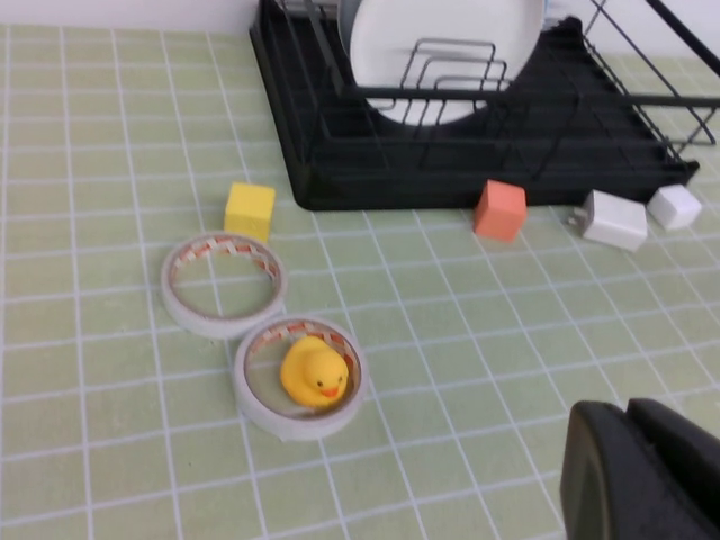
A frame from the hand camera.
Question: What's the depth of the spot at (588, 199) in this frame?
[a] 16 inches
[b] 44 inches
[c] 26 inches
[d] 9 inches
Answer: c

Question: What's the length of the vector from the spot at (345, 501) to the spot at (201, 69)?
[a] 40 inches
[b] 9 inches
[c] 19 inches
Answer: c

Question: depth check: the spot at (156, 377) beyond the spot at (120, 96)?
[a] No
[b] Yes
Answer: a

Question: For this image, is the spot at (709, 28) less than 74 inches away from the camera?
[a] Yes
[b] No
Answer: a

